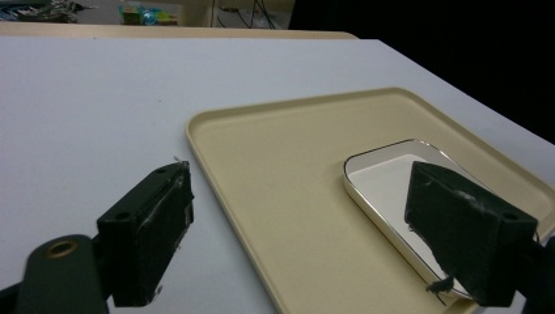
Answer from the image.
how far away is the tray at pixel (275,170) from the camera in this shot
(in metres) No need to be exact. Approximately 0.27 metres.
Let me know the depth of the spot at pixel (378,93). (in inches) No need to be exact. Approximately 17 inches.
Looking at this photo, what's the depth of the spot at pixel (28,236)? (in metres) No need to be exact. Approximately 0.17 metres.
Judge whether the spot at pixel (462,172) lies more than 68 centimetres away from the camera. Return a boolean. False
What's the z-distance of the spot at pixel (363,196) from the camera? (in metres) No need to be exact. Approximately 0.25 metres.
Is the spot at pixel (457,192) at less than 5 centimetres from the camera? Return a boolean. False
